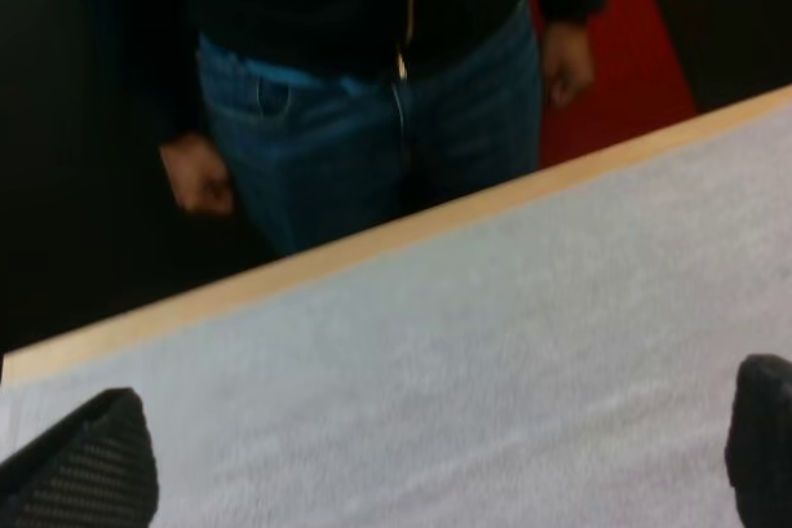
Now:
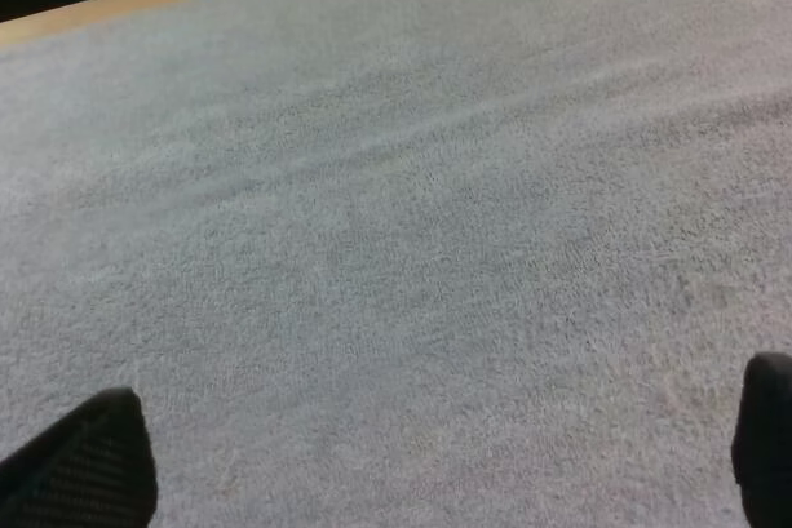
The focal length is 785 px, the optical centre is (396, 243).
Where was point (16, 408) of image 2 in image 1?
out of view
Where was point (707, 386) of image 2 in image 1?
out of view
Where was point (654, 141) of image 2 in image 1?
[670, 478]
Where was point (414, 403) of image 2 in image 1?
out of view
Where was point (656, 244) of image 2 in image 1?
out of view
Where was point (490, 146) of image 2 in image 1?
[524, 484]
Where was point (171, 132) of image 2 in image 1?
[230, 469]
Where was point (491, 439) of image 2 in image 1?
out of view
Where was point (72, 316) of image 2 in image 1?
out of view
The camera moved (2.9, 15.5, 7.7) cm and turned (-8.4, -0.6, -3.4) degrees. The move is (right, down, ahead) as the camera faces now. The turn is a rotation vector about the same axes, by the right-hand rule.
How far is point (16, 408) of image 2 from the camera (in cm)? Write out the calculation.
Match in image 1: out of view, so can't triangulate
Depth by eye ≈ 41.3 cm
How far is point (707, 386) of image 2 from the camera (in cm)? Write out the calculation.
Match in image 1: out of view, so can't triangulate
Depth by eye ≈ 36.3 cm
